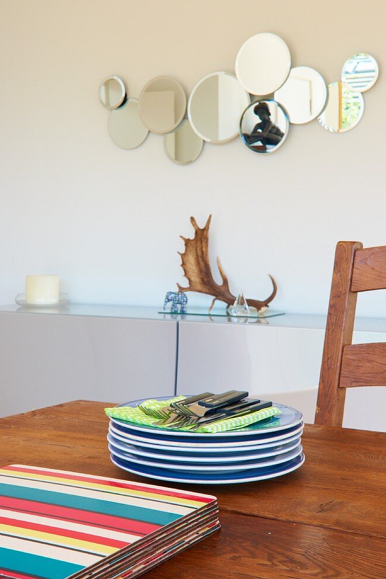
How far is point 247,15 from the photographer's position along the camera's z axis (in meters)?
2.79

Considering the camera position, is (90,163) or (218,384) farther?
(90,163)

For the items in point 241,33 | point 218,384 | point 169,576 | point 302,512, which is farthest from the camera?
point 241,33

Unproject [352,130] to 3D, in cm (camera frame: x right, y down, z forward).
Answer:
(63, -63, 264)

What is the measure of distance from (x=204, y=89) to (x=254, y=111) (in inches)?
10.0

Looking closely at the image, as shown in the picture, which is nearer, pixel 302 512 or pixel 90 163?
pixel 302 512

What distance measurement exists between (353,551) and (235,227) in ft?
7.64

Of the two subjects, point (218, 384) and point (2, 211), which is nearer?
point (218, 384)

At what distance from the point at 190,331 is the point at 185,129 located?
995 mm

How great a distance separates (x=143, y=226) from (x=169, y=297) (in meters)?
0.44

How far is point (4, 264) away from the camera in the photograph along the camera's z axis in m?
3.31

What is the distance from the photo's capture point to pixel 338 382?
1260mm

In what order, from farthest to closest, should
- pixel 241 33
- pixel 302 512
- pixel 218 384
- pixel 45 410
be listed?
pixel 241 33 > pixel 218 384 > pixel 45 410 > pixel 302 512

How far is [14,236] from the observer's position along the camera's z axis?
10.8 ft

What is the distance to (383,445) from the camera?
0.95 metres

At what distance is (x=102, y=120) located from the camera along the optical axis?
3092 mm

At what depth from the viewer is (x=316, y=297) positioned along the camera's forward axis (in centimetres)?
270

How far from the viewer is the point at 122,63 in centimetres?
305

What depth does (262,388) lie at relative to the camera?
231 centimetres

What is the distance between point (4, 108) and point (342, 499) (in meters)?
3.02

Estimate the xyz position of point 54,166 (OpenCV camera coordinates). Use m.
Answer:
(-0.65, -0.58, 3.19)

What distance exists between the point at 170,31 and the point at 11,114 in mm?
900

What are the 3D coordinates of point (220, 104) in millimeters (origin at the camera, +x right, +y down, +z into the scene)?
(117, -778, 2830)
